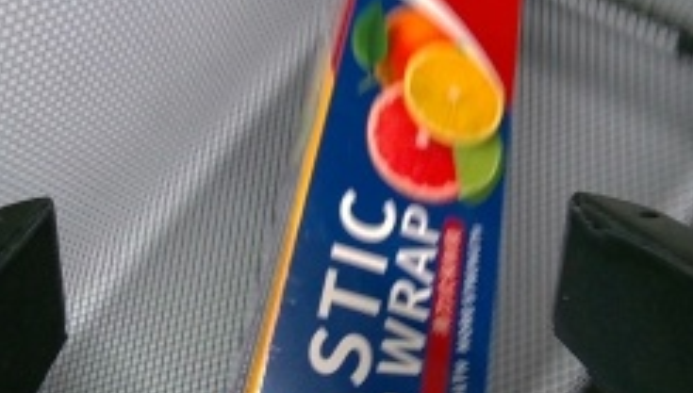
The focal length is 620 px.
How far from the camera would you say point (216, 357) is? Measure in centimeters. About 24.8 cm
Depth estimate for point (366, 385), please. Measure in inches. About 5.4 in
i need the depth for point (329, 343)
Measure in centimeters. About 13.7 cm
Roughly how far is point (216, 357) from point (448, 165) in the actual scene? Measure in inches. About 5.4 in
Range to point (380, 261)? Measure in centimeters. About 14.8 cm
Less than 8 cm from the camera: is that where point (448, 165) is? Nope
